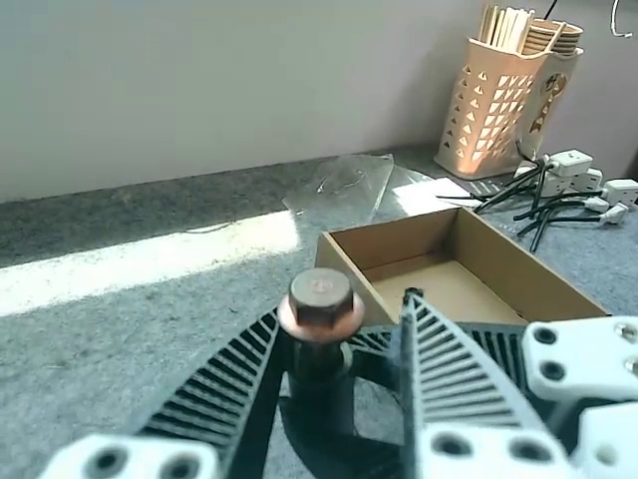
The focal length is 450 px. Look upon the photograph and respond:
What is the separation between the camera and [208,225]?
17.04 inches

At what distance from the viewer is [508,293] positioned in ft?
1.248

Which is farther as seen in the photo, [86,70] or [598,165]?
[598,165]

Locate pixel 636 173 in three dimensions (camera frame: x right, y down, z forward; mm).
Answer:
(838, -175, 1189)

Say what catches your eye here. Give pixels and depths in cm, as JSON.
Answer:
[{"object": "black sleeve", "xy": [319, 384], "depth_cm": 11.9}]

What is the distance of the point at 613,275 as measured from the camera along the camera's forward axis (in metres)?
0.452

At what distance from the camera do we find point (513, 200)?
0.570 metres

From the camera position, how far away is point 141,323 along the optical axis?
320 millimetres

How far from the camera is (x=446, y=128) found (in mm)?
621

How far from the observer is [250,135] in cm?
52.5

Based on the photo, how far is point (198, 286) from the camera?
1.180 feet

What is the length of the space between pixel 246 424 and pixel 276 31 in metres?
0.468

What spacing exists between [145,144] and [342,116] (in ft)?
0.816

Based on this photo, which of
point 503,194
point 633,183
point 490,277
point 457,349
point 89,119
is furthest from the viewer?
point 633,183

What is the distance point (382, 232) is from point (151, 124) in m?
0.260

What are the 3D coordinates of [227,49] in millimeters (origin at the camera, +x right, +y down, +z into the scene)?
(-93, -192, 457)

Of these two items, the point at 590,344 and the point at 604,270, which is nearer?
the point at 590,344
